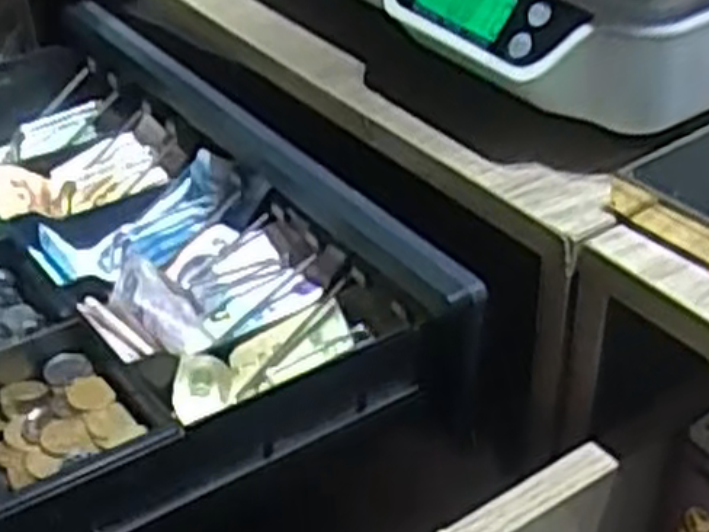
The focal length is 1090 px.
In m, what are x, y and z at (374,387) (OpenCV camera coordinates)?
(0.008, 0.052, 0.465)

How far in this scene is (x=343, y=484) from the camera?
0.46 metres

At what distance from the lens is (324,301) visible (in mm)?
522

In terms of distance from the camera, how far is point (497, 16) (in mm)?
456

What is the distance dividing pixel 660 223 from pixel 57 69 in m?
0.46

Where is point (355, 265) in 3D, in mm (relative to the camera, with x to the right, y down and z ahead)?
(0, 0, 515)

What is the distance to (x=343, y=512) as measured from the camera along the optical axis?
46.2 cm

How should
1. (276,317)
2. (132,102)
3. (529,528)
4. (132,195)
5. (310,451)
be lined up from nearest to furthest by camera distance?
(529,528), (310,451), (276,317), (132,195), (132,102)

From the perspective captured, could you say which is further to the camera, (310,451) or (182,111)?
(182,111)

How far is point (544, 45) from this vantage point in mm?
432

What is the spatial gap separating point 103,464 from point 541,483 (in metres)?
0.17

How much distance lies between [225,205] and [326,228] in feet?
0.26

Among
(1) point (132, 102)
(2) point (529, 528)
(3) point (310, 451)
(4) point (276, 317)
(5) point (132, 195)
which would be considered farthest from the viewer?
(1) point (132, 102)

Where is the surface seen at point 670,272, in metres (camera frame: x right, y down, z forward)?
(0.112, 0.002, 0.392)

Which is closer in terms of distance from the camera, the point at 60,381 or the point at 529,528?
the point at 529,528

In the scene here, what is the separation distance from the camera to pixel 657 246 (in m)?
0.41

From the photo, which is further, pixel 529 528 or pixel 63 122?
pixel 63 122

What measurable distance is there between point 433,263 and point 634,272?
4.01 inches

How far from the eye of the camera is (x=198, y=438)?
0.42 metres

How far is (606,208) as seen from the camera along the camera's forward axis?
422 millimetres

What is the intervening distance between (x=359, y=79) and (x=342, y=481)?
0.19 m

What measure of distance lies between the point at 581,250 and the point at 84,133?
39.5 cm

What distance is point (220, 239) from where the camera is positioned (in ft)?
1.84
